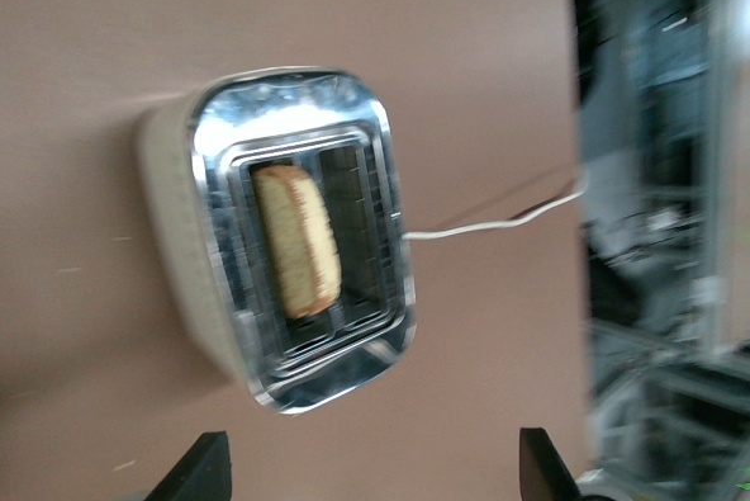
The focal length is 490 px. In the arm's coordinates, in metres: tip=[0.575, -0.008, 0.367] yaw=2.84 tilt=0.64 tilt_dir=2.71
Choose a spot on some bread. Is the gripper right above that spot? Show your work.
Bread: at (298, 256)
Going straight down, the gripper lands at: (160, 266)
Error right in the picture ≈ 0.051 m
Error up in the picture ≈ 0.032 m
Picture right, in the arm's axes = (cos(yaw), sin(yaw)) = (cos(2.84), sin(2.84)) = (-0.955, 0.297)
Picture up, in the arm's axes = (-sin(yaw), cos(yaw)) = (-0.297, -0.955)
Move = error right * picture right + error up * picture up = 0.051 * (-0.955, 0.297) + 0.032 * (-0.297, -0.955) = (-0.058, -0.015) m
New position = tip + move = (0.575, -0.008) + (-0.058, -0.015) = (0.517, -0.023) m
Length of the move = sqrt((-0.058)^2 + (-0.015)^2) = 0.060 m
Lined up (within 0.02 m)? 0.060 >= 0.02, so no
